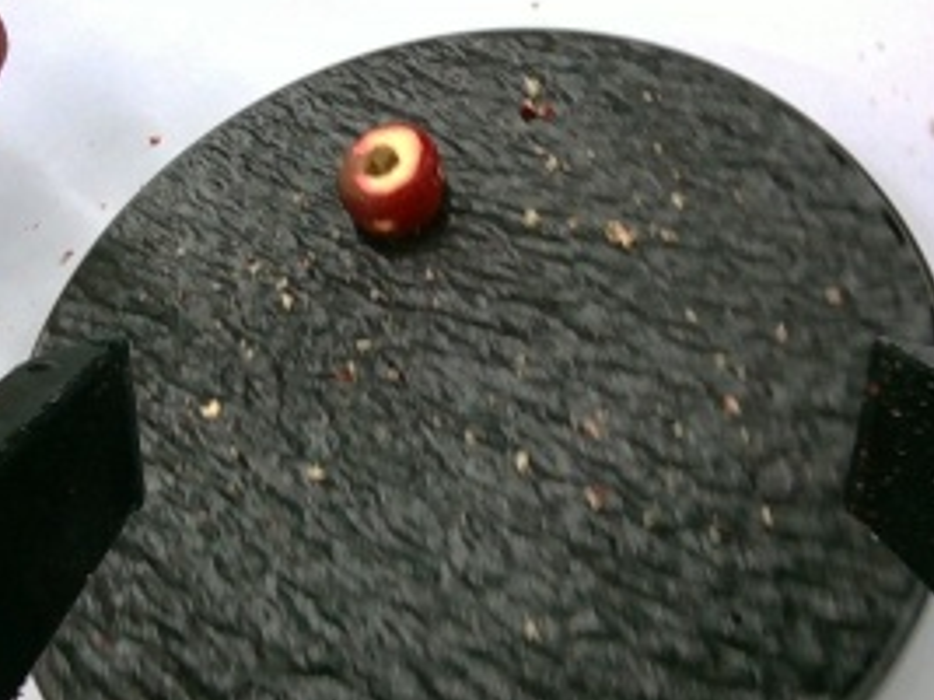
The physical width of the pale core comes out to 1.1 inches.
As far as I can tell, the round black plate is 6.7 inches from the camera.
The camera sees the pale core at a depth of 7.7 inches.
